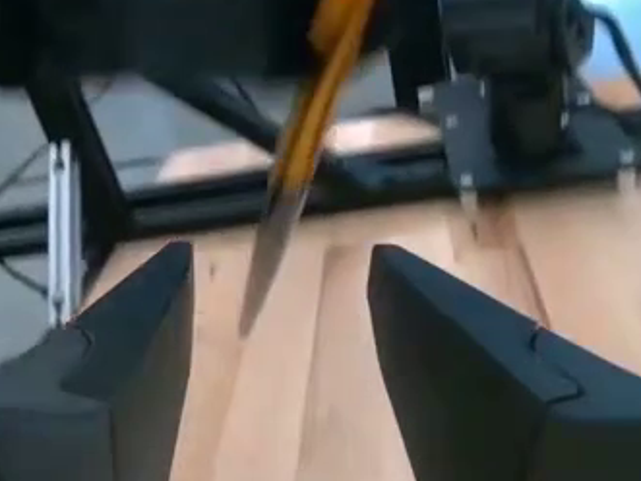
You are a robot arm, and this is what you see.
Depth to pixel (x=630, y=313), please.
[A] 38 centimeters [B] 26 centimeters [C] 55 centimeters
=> A
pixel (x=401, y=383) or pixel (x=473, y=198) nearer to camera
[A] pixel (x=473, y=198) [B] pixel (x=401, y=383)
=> B
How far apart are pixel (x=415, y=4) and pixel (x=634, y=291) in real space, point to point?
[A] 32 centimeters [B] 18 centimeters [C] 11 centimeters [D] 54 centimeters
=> D
